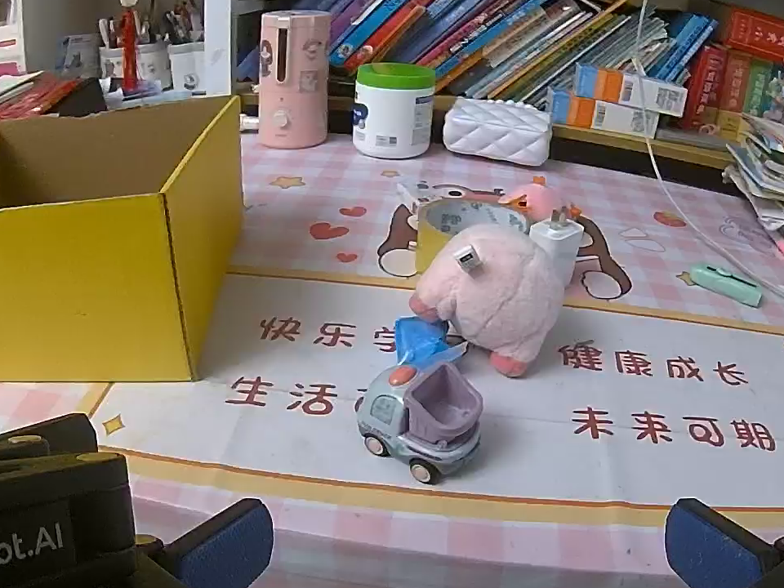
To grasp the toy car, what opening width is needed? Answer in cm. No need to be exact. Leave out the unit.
6
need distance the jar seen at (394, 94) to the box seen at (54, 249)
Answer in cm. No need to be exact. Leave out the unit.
45
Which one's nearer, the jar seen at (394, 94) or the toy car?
toy car
